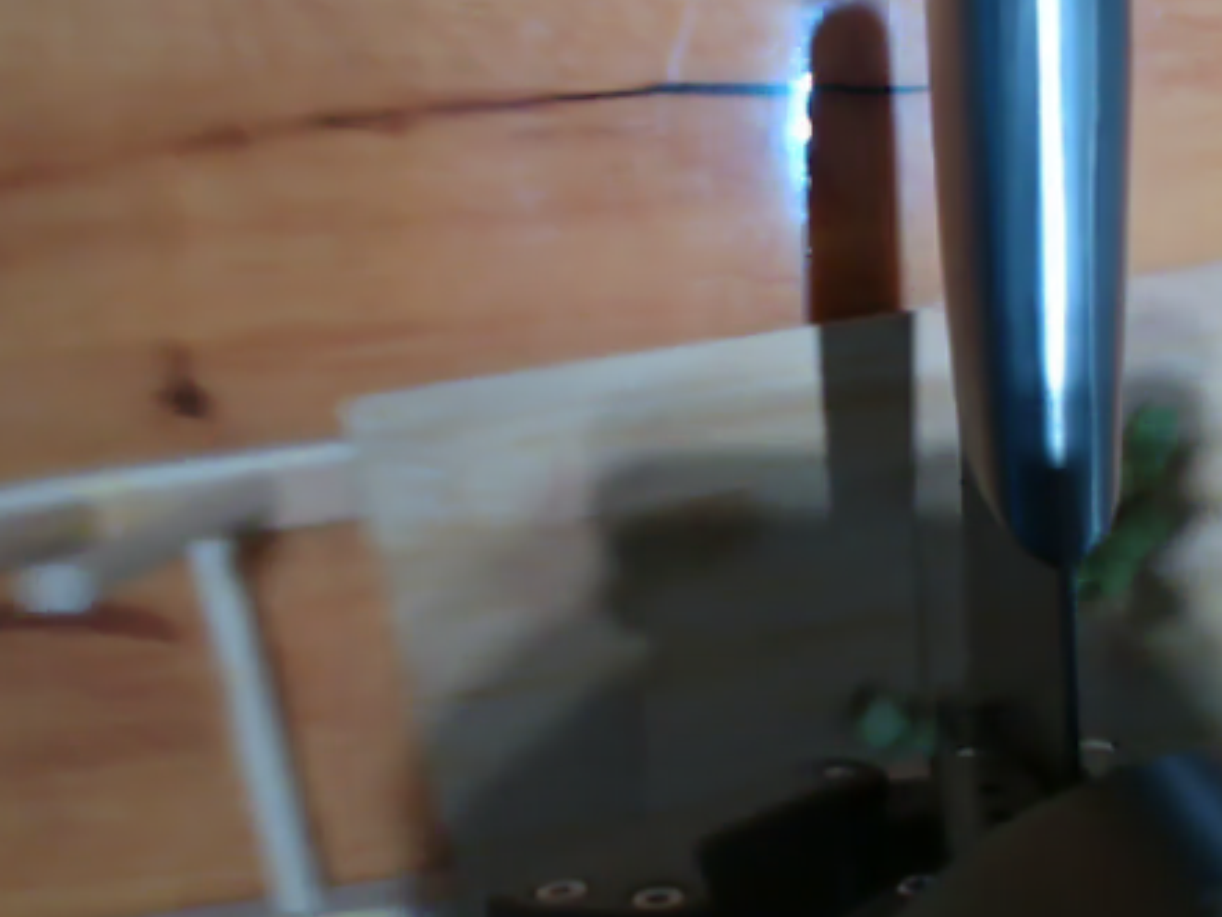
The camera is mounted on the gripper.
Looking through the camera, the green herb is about 30.3 cm away.
